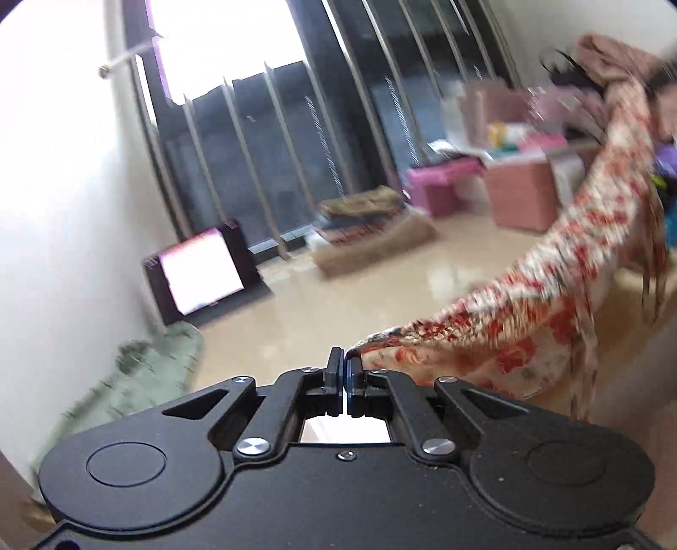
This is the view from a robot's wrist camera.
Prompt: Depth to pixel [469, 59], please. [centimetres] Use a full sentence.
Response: The distance between the lens and pixel [469, 59] is 91.1 centimetres.

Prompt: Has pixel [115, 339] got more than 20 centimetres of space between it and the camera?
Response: Yes.

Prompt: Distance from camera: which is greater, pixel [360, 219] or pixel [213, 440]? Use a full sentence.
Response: In terms of distance to the camera, between pixel [360, 219] and pixel [213, 440] the larger belongs to pixel [360, 219].

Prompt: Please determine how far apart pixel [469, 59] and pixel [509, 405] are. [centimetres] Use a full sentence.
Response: The 3D distance between pixel [469, 59] and pixel [509, 405] comes to 126.3 centimetres.

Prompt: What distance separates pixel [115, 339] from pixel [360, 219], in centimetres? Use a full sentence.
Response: The distance of pixel [115, 339] from pixel [360, 219] is about 60.5 centimetres.

